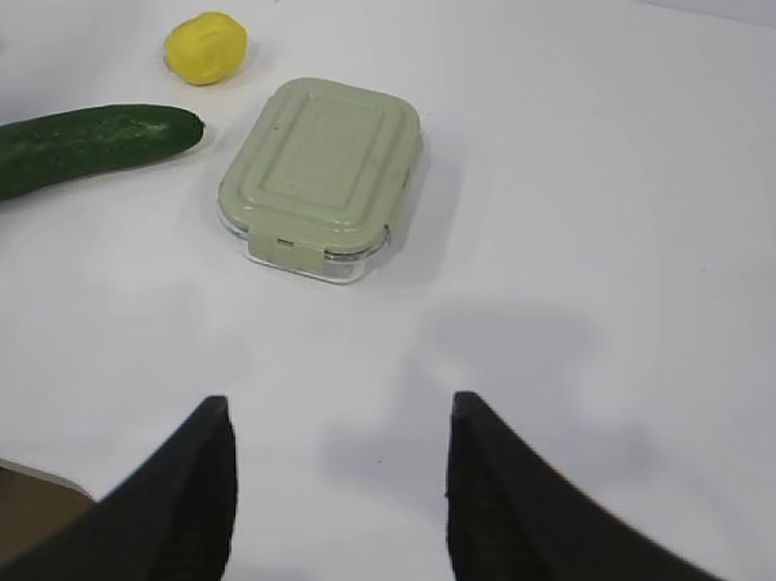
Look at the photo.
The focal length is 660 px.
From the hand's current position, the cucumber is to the left.
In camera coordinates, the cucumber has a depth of 16.9 inches.
